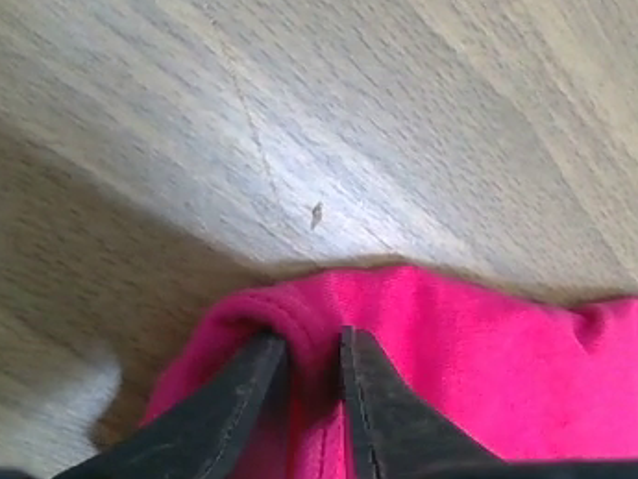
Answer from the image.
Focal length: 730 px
> How far away from the viewer does the point at (300, 110) sit? Spell it out.
Fifteen centimetres
> which is nearer, the point at (563, 24) or the point at (191, 161)
The point at (191, 161)
> How far away from the viewer does the point at (26, 73) sit? Spell it out.
Twelve centimetres
> Estimate depth: the point at (576, 108). Spell it out.
Eighteen centimetres
> How far back from the lens is the point at (581, 193)? Spell it out.
Nineteen centimetres
> What is the distance between the point at (300, 110) and the point at (563, 24), measured point to point? Spell it out.
Seven centimetres
> Is the point at (220, 180) less than 27 centimetres from the camera?
Yes
> distance the point at (576, 108) and the point at (220, 180)
Spell it out.
Ten centimetres
